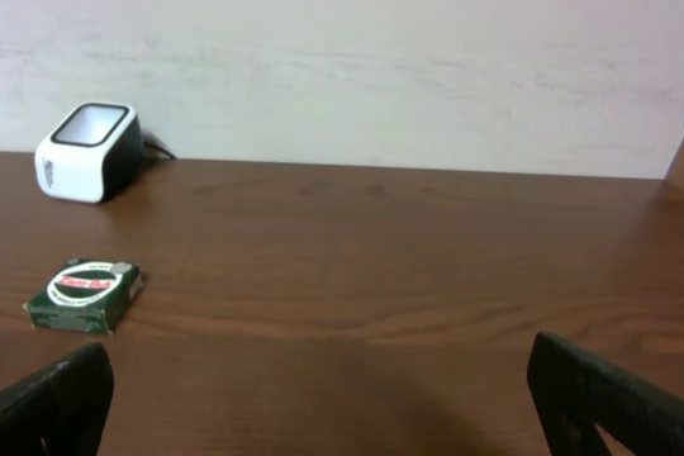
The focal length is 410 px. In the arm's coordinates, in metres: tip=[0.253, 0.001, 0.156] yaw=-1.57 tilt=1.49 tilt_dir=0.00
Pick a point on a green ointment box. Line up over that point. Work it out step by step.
Green ointment box: pixel (84, 299)
Spot straight below the gripper: below the image
Gap right in the image ≈ -0.171 m
Gap up in the image ≈ 0.180 m
Image right, in the arm's axes = (cos(yaw), sin(yaw)) = (cos(-1.57), sin(-1.57)) = (0.001, -1.000)
Image up, in the arm's axes = (-sin(yaw), cos(yaw)) = (1.000, 0.001)
Move = gap right · image right + gap up · image up = -0.171 · (0.001, -1.000) + 0.180 · (1.000, 0.001) = (0.180, 0.171) m
Goal = tip + move = (0.253, 0.001) + (0.180, 0.171) = (0.433, 0.172) m
Distance to move = √(0.180² + 0.171²) = 0.248 m
Lined up to begin with (within 0.02 m)? 0.248 ≥ 0.02, so no
